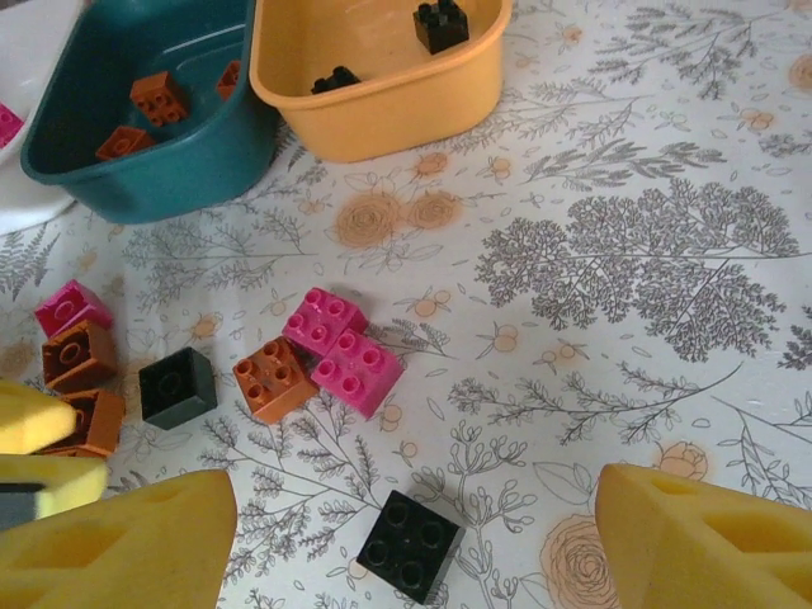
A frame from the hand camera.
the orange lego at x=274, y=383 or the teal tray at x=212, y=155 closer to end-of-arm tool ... The orange lego.
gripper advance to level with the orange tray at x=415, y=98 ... 241mm.
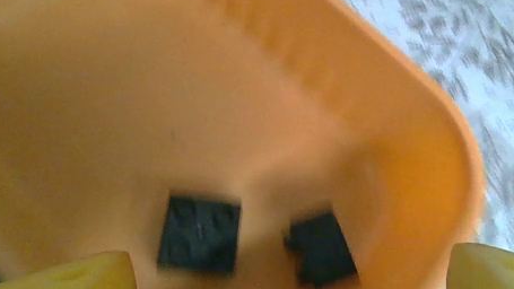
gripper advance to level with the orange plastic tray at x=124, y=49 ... 157mm.
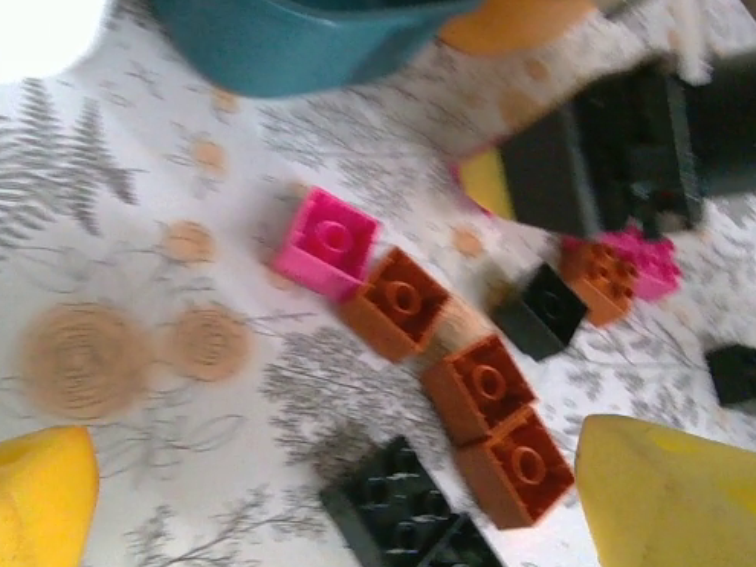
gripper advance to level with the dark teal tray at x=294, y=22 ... 161mm.
